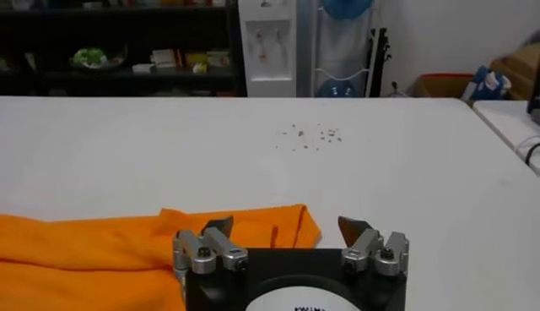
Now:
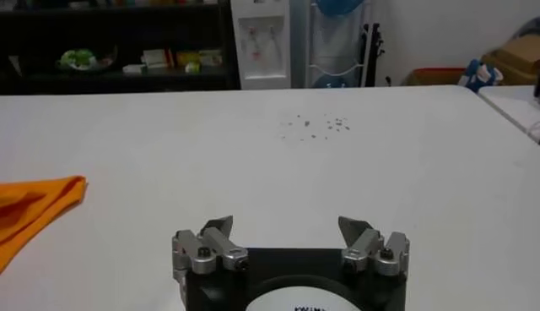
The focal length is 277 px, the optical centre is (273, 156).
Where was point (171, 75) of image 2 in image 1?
[179, 75]
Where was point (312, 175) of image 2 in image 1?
[302, 186]
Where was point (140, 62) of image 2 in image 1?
[149, 61]
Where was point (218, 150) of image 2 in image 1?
[216, 157]
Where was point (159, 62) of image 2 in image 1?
[167, 62]
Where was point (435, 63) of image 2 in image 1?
[443, 69]
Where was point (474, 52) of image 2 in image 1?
[483, 59]
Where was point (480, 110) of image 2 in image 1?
[473, 125]
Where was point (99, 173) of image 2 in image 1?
[103, 177]
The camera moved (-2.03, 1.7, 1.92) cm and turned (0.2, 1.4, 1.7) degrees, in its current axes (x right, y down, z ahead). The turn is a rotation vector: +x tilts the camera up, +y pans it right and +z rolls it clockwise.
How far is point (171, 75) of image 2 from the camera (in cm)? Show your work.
In image 1: (179, 75)
Lens distortion: small
With the camera's turn undone = (179, 75) rotated by (-0.2, -1.4, -1.7) degrees = (169, 78)
Parallax in y = 78 - 75 = 3 px, too small to triangulate
Estimated depth ≈ 171.8 cm
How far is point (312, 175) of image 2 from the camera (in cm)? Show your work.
In image 1: (302, 186)
Lens distortion: small
With the camera's turn undone = (302, 186) rotated by (-0.2, -1.4, -1.7) degrees = (296, 186)
Parallax in x = 296 - 312 = -16 px
Pixels from centre = 296 - 273 = 23 px
Depth = (focal length × move right - pixels from centre × move ahead) / parallax = (277 × (-2.03) - 23 × 1.92) / (-16) = (-562.31 - 44.16) / (-16) = -606.47 / (-16) = 37.9 cm
